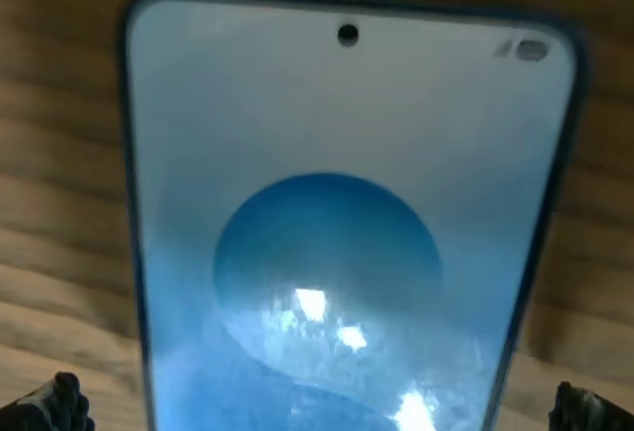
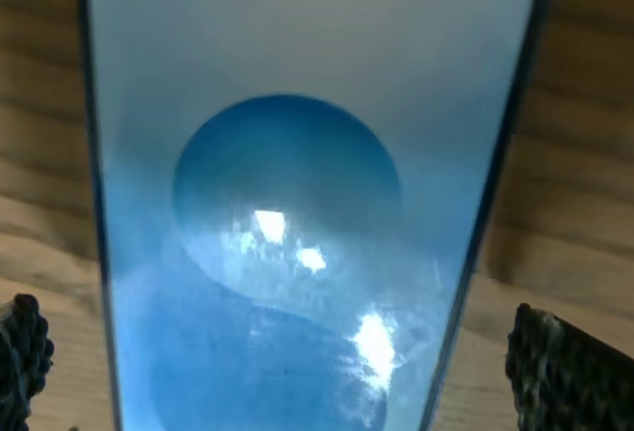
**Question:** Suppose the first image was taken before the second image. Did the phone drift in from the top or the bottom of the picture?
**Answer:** the bottom

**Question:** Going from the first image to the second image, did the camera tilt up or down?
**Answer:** down

